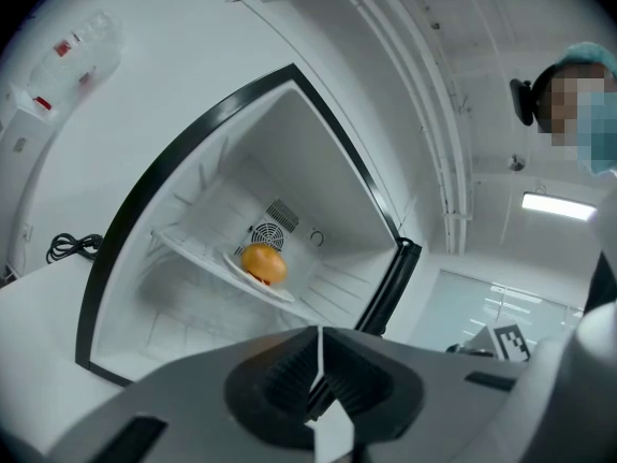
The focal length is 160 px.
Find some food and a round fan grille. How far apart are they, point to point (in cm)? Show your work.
Food: at (262, 260), depth ≈ 26.8 cm
Round fan grille: at (266, 233), depth ≈ 37.4 cm
Offset across the image ≈ 6.4 cm
Depth offset = 37.4 − 26.8 = 10.6 cm
Distance = √(offset across the image² + depth offset²) = √(6.4² + 10.6²) = 12.4 cm
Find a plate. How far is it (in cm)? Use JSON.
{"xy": [264, 289], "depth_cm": 24.0}
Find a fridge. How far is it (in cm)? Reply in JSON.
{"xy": [266, 169], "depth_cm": 34.4}
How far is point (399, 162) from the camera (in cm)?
149.6
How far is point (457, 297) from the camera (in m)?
2.172
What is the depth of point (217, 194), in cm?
29.4
